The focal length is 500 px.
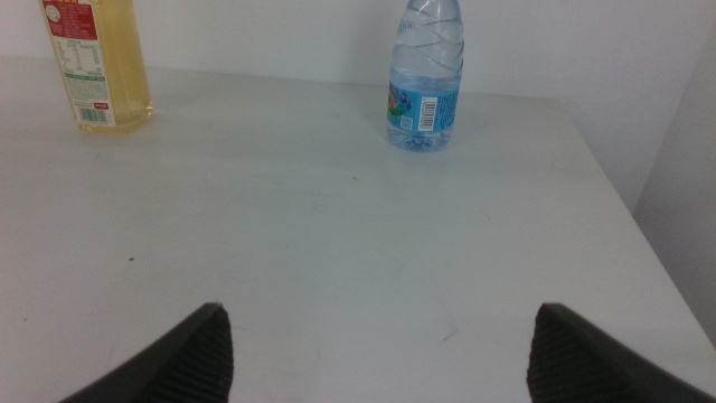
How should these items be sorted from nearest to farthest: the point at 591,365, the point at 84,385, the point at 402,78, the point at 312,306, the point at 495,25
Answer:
1. the point at 591,365
2. the point at 84,385
3. the point at 312,306
4. the point at 402,78
5. the point at 495,25

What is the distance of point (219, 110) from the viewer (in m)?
0.538

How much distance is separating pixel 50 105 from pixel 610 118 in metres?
0.637

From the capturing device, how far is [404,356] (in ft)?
0.910

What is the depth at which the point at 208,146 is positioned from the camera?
0.471 metres

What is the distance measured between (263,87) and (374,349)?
40.5 cm

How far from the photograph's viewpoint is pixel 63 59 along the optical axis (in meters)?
0.436

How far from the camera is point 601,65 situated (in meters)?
0.588

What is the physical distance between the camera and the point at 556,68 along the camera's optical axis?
1.947 ft

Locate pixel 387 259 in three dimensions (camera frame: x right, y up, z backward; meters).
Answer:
(0.025, -0.038, -0.346)

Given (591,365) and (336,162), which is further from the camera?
(336,162)

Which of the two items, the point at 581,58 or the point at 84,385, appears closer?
the point at 84,385

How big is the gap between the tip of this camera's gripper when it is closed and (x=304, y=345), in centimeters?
17.1

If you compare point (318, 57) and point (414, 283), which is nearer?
point (414, 283)

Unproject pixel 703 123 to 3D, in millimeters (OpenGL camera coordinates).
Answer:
(390, 89, -560)

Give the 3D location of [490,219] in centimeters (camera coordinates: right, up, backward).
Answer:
(10.9, -1.2, -39.3)

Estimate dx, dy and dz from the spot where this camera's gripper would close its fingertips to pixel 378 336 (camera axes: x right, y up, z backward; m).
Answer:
(0.009, -0.043, -0.169)

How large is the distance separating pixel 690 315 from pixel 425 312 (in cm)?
16.6

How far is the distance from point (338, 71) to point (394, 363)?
42.3 centimetres

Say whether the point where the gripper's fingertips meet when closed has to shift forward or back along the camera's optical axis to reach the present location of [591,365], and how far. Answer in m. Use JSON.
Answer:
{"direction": "back", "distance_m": 0.029}

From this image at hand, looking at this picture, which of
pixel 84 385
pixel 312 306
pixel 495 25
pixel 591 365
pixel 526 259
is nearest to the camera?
pixel 591 365

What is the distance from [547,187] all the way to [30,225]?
406 millimetres

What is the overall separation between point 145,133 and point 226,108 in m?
0.093

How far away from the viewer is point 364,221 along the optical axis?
38.2cm

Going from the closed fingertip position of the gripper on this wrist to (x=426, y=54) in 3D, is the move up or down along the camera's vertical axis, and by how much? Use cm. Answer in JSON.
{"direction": "up", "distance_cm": 16.1}

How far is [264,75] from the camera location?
24.59 inches

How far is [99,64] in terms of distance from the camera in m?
0.438
